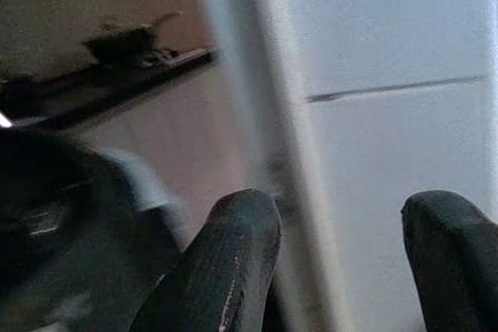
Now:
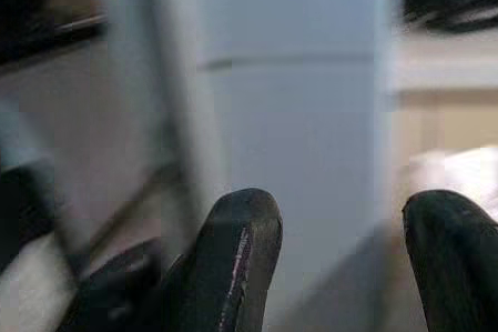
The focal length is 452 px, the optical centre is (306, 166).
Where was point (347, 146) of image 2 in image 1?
[459, 169]
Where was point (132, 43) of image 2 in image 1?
[237, 85]
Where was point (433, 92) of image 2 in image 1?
out of view
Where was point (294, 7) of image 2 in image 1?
[395, 32]
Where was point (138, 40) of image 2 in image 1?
[242, 81]
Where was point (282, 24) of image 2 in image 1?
[383, 51]
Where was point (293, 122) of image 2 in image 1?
[399, 149]
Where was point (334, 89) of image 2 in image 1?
[442, 112]
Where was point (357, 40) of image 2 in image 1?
[465, 59]
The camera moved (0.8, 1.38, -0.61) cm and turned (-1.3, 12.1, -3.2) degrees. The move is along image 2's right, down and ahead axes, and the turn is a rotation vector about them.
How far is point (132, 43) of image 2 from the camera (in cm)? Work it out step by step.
In image 1: (237, 85)
Lens distortion: small
Without the rotation = (237, 85) rotated by (1.3, -12.1, 3.2) degrees = (139, 63)
Parallax in y = 63 − 43 = 20 px
Pixels from centre = 63 − 166 = -103 px
Depth = (focal length × move down − pixels from centre × move ahead) ÷ parallax = (452 × 1.38 − (-103) × (-0.61)) ÷ 20 = (623.76 − 62.83) ÷ 20 = 560.93 ÷ 20 = 28.0 cm
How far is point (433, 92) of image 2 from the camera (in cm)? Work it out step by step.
In image 1: out of view, so can't triangulate
Estimated depth ≈ 53.7 cm
